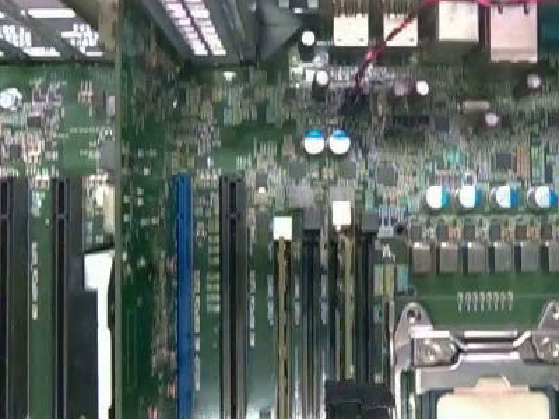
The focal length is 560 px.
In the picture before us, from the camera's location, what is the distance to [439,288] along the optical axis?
20.9 cm

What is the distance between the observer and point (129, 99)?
0.15 meters

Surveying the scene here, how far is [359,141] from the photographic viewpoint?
0.688 feet

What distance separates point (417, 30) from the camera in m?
0.19

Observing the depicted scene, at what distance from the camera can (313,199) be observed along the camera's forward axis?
0.672 ft

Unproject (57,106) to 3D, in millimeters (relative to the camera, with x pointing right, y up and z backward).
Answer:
(-83, 39, -213)

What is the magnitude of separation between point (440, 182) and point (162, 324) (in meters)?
0.11

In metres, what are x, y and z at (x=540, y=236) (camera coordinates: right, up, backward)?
(0.101, -0.011, -0.207)

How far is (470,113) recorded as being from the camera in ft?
0.68

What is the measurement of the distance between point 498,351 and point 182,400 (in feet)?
0.39

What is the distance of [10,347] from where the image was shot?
20.7 centimetres

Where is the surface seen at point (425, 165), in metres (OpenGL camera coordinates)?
(0.056, 0.017, -0.209)

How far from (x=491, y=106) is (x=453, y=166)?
0.03 meters

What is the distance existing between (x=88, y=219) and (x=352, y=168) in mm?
101

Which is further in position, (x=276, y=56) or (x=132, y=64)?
(x=276, y=56)

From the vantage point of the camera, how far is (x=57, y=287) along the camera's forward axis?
0.686 ft

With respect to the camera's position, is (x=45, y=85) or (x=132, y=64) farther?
(x=45, y=85)

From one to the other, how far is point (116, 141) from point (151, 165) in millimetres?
25

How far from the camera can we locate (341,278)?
207 mm
